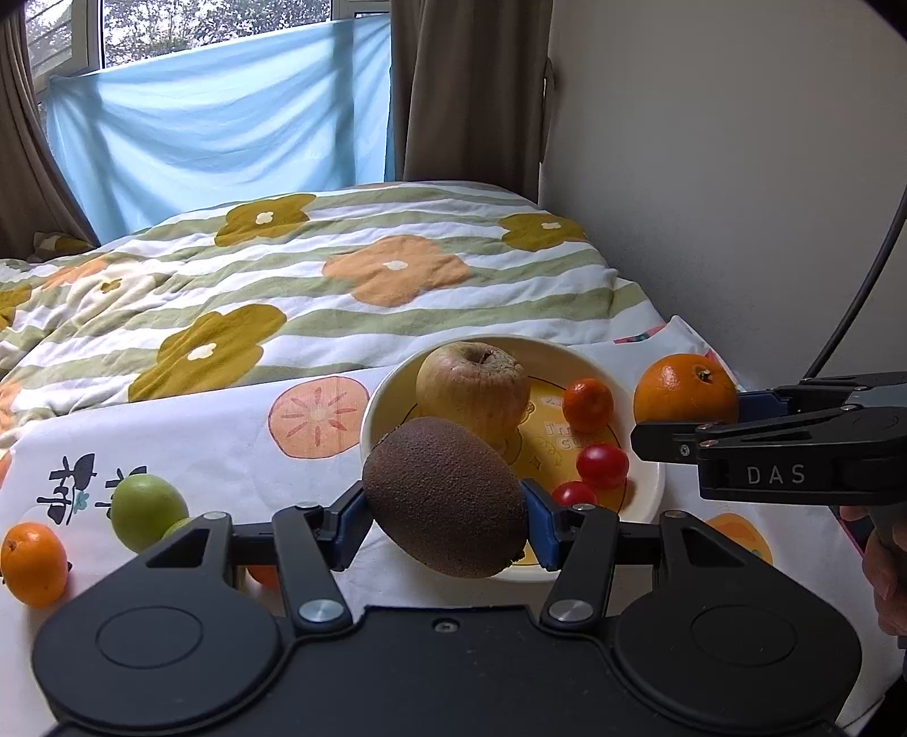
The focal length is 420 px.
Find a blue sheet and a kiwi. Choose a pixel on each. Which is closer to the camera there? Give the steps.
Blue sheet: at (282, 111), depth ≈ 112.7 cm
Kiwi: at (442, 495), depth ≈ 12.3 cm
Compare the depths: 12.3 < 112.7
Closer: kiwi
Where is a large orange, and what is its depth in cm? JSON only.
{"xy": [685, 387], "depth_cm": 17.5}
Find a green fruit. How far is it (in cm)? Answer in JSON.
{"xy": [146, 505], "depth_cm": 19.6}
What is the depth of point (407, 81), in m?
1.10
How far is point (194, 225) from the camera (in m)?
0.97
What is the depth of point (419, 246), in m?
0.89
